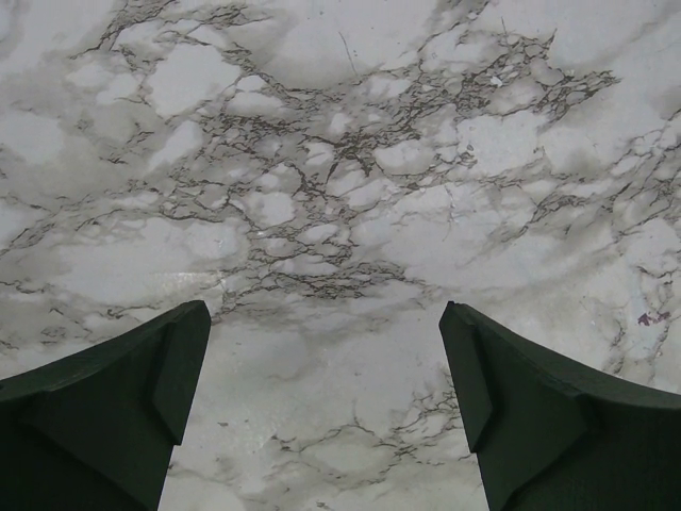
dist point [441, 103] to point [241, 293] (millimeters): 181
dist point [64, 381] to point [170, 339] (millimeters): 40
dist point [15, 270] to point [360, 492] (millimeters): 256
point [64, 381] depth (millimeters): 78
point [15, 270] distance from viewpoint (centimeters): 25.0
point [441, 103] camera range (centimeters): 27.8
